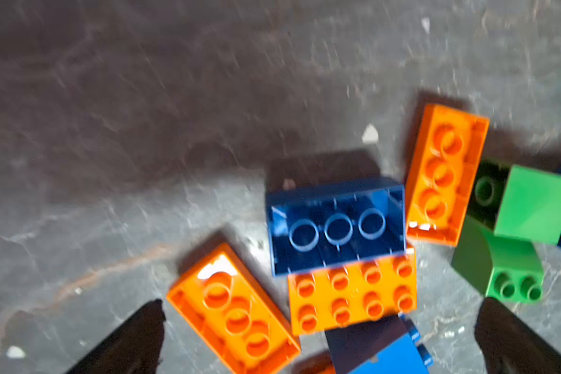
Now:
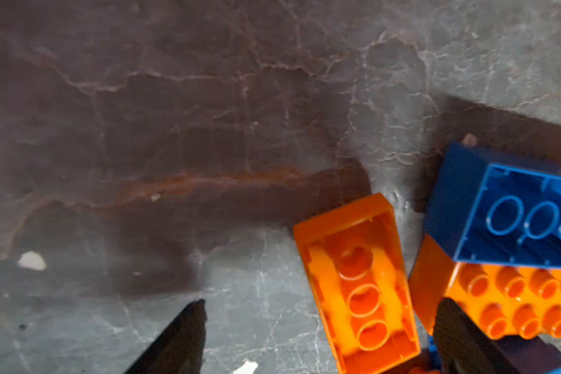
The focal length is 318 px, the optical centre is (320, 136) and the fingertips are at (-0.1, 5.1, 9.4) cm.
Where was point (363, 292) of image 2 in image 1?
[235, 316]
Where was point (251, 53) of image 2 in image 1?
[107, 186]
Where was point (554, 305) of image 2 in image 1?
[397, 286]
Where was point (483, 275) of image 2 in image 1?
[308, 281]
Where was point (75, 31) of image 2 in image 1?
[2, 210]
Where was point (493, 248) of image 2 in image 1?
[311, 259]
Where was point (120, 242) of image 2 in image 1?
[65, 325]
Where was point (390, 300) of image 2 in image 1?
[264, 317]
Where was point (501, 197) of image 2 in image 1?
[294, 222]
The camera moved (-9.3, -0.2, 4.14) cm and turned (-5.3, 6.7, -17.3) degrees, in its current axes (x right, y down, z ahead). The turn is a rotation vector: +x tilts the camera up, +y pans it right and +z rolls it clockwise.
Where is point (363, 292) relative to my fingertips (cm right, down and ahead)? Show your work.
Same point in image 1: (235, 316)
Lens distortion: small
Corrected for the turn = (235, 316) rotated by (5.3, -6.7, 17.3) degrees = (152, 248)
Shift in x = 152 − 363 = -211 px
Pixels from centre = 152 − 320 = -168 px
Depth = (focal length × move right − pixels from centre × move ahead) / shift = (318 × (-9.3) − (-168) × 4.14) / (-211) = (-2957.4 − (-695.52)) / (-211) = -2261.88 / (-211) = 10.7 cm
Right of the camera ≈ 1.4 cm
Down from the camera ≈ 4.9 cm
From the fingertips = (right, down, depth) − fingertips = (1.4, 4.9, 10.7) − (-0.1, 5.1, 9.4) = (1.5, -0.2, 1.3) cm
If I closed now, would that point be between the fingertips? maybe
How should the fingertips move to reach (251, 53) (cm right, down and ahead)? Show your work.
Same point in image 1: (107, 186)
Lens distortion: small
Corrected for the turn = (107, 186) rotated by (5.3, -6.7, 17.3) degrees = (48, 83)
Shift in x = 48 − 251 = -203 px
Pixels from centre = 48 − 320 = -272 px
Depth = (focal length × move right − pixels from centre × move ahead) / shift = (318 × (-9.3) − (-272) × 4.14) / (-203) = (-2957.4 − (-1126.08)) / (-203) = -1831.32 / (-203) = 9.0 cm
Right of the camera ≈ -2.0 cm
Down from the camera ≈ -2.2 cm
From the fingertips = (right, down, depth) − fingertips = (-2.0, -2.2, 9.0) − (-0.1, 5.1, 9.4) = (-1.9, -7.3, -0.4) cm
If I closed now, would that point be between the fingertips? no
